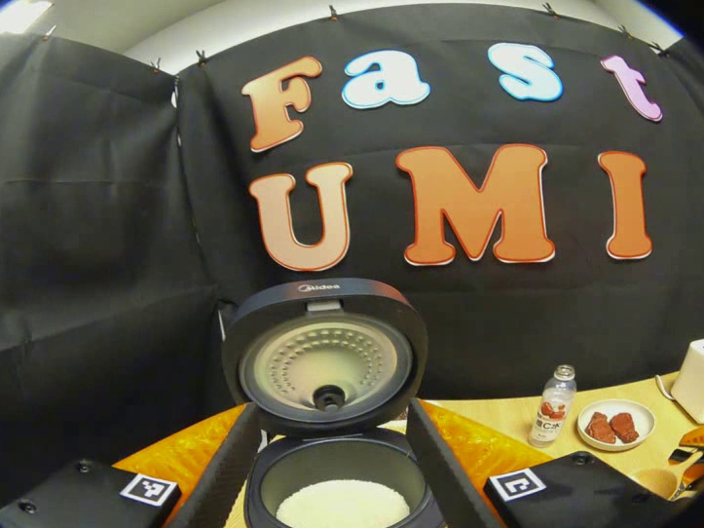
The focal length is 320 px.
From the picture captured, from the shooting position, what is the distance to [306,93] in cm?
82.1

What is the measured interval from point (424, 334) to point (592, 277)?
600mm

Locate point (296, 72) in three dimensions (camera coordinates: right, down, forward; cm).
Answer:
(-16.7, -71.8, 83.0)

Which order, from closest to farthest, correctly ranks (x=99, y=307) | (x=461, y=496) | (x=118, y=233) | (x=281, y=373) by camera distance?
(x=461, y=496), (x=281, y=373), (x=99, y=307), (x=118, y=233)

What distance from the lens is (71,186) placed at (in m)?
0.522

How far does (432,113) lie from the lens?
0.690m

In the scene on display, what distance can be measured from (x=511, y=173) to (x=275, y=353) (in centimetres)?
66.5

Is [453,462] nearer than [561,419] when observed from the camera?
Yes

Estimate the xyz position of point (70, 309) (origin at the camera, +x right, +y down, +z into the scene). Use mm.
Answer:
(-636, 111, 482)

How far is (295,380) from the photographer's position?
0.364 meters

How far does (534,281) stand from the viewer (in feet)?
2.133

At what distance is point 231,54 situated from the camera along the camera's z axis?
913 mm

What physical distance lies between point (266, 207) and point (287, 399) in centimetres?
67.8

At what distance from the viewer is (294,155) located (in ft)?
2.785

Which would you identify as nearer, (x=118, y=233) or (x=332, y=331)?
(x=332, y=331)

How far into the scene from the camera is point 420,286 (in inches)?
29.41

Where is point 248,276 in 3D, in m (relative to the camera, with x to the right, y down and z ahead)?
(-0.347, 0.046, 1.004)

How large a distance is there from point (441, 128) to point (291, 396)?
28.71 inches

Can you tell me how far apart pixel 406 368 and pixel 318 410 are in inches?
5.69

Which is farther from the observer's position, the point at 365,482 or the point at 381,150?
the point at 381,150

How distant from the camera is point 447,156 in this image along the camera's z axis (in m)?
0.687

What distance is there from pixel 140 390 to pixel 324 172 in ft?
2.786

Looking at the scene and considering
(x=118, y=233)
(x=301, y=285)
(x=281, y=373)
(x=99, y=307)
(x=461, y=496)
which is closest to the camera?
(x=461, y=496)
